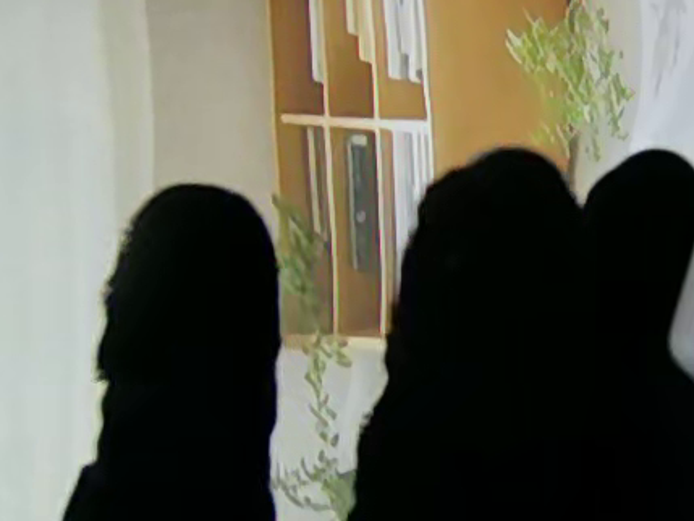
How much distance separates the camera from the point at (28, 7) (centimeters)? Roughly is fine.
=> 39 centimeters
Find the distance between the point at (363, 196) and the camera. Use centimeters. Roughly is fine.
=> 50 centimeters
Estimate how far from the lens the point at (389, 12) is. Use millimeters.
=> 516 millimeters
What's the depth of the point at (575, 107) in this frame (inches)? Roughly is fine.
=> 25 inches
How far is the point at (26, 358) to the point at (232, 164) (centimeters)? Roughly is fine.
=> 12 centimeters
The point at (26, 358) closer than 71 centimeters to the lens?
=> yes
